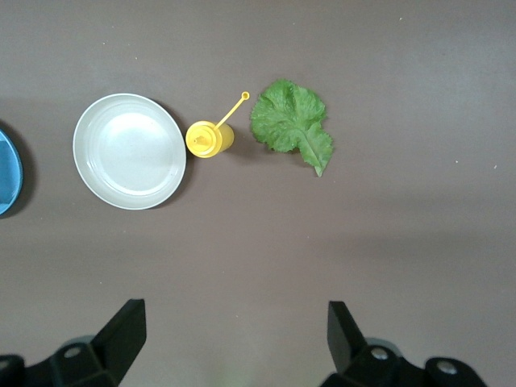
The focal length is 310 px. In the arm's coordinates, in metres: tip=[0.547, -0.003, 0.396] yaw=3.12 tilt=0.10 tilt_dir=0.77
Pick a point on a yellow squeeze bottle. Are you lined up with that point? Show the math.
Yellow squeeze bottle: at (208, 139)
Spot straight below the gripper: (266, 187)
Error right in the picture ≈ -0.067 m
Error up in the picture ≈ 0.086 m
Picture right, in the arm's axes = (cos(yaw), sin(yaw)) = (cos(3.12), sin(3.12)) = (-1.000, 0.022)
Picture up, in the arm's axes = (-sin(yaw), cos(yaw)) = (-0.022, -1.000)
Move = error right × picture right + error up × picture up = -0.067 × (-1.000, 0.022) + 0.086 × (-0.022, -1.000) = (0.065, -0.087) m
Goal = tip + move = (0.547, -0.003) + (0.065, -0.087) = (0.612, -0.090) m
Length of the move = √(0.065² + (-0.087)²) = 0.109 m
Lined up (within 0.02 m)? 0.109 ≥ 0.02, so no
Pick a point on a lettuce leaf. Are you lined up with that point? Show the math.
Lettuce leaf: at (289, 112)
Spot straight below the gripper: (266, 187)
Error right in the picture ≈ 0.038 m
Error up in the picture ≈ 0.127 m
Picture right, in the arm's axes = (cos(yaw), sin(yaw)) = (cos(3.12), sin(3.12)) = (-1.000, 0.022)
Picture up, in the arm's axes = (-sin(yaw), cos(yaw)) = (-0.022, -1.000)
Move = error right × picture right + error up × picture up = 0.038 × (-1.000, 0.022) + 0.127 × (-0.022, -1.000) = (-0.041, -0.126) m
Goal = tip + move = (0.547, -0.003) + (-0.041, -0.126) = (0.506, -0.129) m
Length of the move = √((-0.041)² + (-0.126)²) = 0.133 m
Lined up (within 0.02 m)? 0.133 ≥ 0.02, so no
